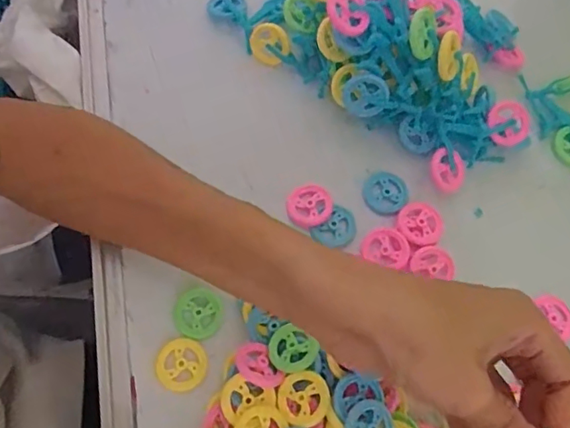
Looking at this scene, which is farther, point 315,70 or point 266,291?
point 315,70

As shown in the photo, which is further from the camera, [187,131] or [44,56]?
[187,131]

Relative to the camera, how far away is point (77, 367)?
409 mm

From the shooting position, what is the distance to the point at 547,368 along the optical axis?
235 millimetres

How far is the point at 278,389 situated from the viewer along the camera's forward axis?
29.2 cm

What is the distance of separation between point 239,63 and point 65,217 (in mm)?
173

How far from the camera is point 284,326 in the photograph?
31.2 centimetres

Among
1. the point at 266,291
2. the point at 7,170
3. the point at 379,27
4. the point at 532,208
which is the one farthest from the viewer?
the point at 532,208

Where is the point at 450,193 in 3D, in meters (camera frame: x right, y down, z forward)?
(0.112, -0.014, 0.357)

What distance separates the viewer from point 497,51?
390mm

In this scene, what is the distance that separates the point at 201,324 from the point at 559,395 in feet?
0.625

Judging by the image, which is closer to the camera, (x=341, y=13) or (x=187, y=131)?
(x=341, y=13)

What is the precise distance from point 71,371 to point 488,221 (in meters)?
0.328

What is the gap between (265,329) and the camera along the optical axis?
1.038 ft

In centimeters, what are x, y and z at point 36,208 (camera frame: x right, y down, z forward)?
(-14.5, -0.3, 30.3)

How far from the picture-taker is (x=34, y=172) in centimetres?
28.3

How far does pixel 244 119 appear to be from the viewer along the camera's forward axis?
0.397 meters

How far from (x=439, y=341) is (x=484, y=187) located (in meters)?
0.182

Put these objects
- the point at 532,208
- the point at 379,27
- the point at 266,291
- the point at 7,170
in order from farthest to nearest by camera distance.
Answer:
the point at 532,208 > the point at 379,27 > the point at 7,170 > the point at 266,291

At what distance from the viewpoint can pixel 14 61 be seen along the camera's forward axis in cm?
36.1

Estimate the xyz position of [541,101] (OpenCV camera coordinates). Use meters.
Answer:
(0.188, -0.082, 0.387)

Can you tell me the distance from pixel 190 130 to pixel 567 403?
11.54 inches

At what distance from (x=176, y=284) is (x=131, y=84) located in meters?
0.154
